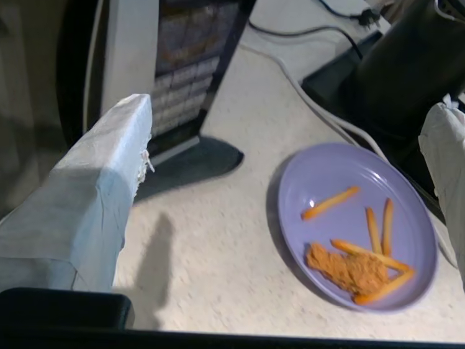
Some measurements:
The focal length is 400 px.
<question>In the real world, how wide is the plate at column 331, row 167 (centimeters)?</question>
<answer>Best guess: 19.1 centimeters.</answer>
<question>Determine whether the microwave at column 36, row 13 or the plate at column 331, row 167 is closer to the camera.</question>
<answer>The microwave sits closer.</answer>
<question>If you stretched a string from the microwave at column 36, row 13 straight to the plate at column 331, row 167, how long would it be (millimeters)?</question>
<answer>Just about 366 millimeters.</answer>
